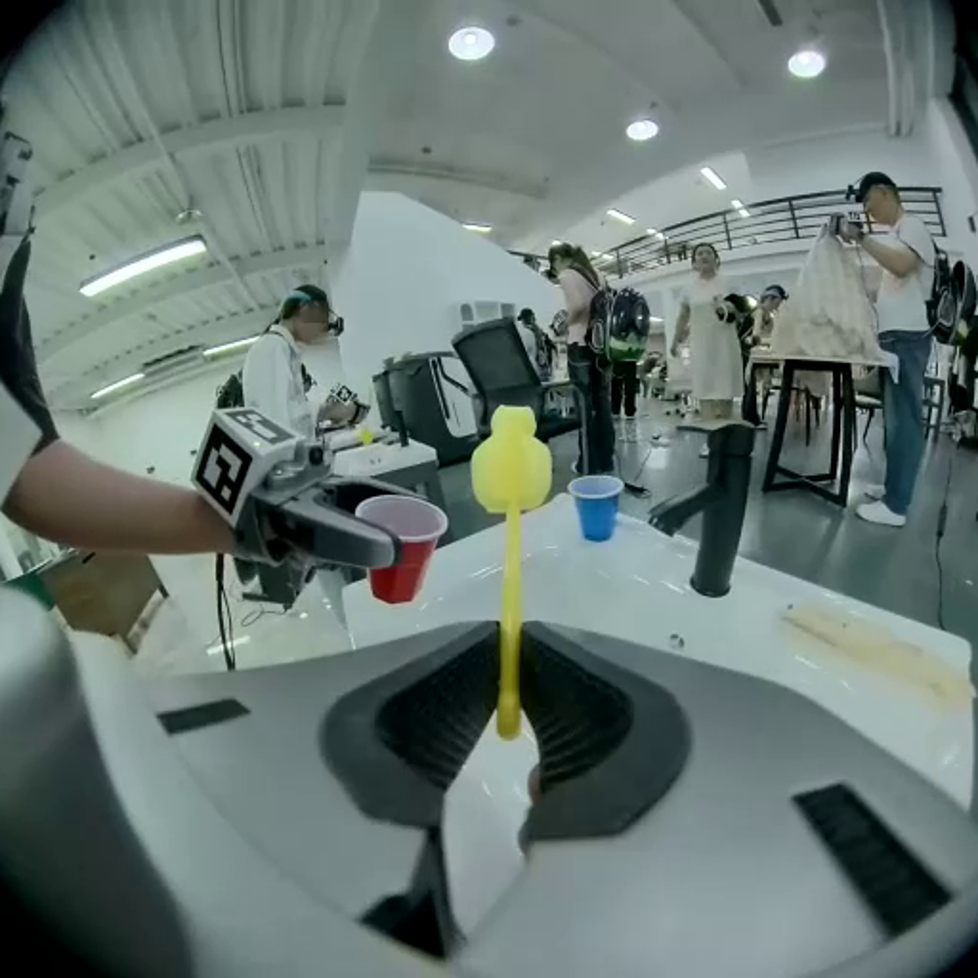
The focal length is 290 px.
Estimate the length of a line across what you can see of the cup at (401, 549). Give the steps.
Real size ≈ 9.5 cm
Opposite edges: (401, 495), (401, 602)
Size in pixels = 602 − 495 = 107 px
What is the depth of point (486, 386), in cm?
156.8
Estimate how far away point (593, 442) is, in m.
1.958
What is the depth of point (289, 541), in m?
0.178
